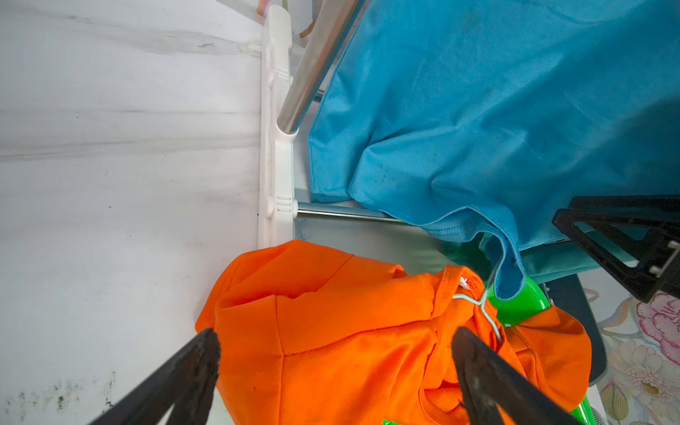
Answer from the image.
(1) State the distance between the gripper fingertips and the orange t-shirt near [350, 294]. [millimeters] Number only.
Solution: 63
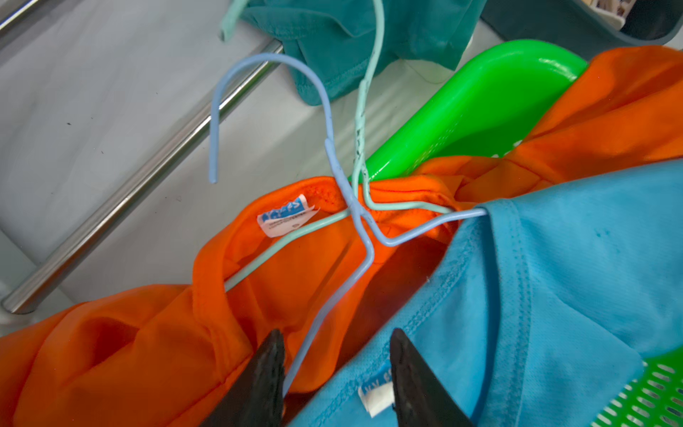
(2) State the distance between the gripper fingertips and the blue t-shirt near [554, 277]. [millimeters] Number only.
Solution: 114
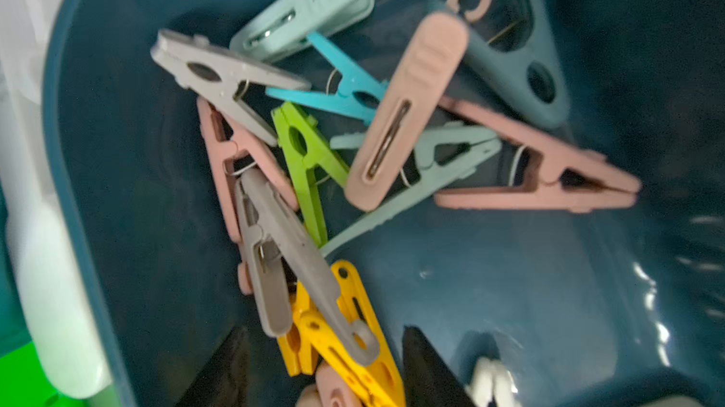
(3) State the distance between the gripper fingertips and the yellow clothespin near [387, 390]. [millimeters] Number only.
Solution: 36
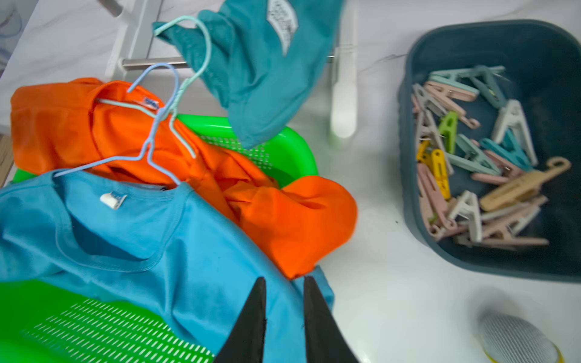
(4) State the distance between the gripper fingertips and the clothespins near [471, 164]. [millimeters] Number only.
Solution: 273
